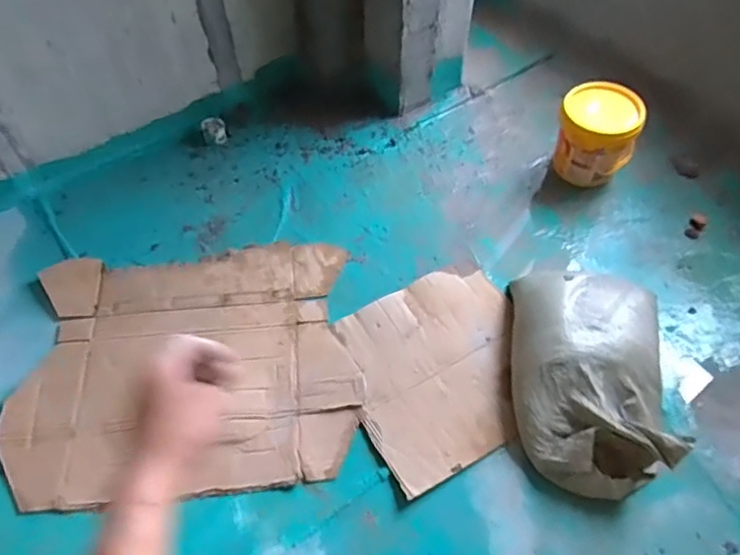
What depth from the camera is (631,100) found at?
169.7cm

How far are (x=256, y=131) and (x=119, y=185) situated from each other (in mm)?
483

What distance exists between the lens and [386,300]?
1.65 metres

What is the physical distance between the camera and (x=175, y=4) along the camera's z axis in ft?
5.71

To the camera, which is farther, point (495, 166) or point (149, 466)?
point (495, 166)

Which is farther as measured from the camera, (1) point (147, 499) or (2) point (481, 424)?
(2) point (481, 424)

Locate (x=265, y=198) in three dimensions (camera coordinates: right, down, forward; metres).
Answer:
(-0.334, -0.252, 1.887)

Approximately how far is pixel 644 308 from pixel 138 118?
1613mm

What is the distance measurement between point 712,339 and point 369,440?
96.0 cm

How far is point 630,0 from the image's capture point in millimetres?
2029

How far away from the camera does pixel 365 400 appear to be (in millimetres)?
1491

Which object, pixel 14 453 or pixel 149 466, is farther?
pixel 14 453

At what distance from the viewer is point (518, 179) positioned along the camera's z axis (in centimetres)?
194.1

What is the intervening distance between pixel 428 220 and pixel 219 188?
67.8 centimetres

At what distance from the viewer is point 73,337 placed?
1.58 metres

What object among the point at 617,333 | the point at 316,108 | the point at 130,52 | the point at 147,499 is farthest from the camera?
the point at 316,108

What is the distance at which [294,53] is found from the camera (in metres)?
1.94

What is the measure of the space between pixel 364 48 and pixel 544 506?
56.19 inches

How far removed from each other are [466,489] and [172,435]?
107.8 centimetres

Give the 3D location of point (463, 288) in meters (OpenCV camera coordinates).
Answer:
(0.265, 0.032, 1.668)

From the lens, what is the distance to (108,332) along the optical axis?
5.239 feet

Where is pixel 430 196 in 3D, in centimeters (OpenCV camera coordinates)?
(19.0, -25.5, 185.8)

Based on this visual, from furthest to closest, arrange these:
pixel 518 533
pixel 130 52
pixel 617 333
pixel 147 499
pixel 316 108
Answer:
pixel 316 108 > pixel 130 52 > pixel 617 333 > pixel 518 533 > pixel 147 499
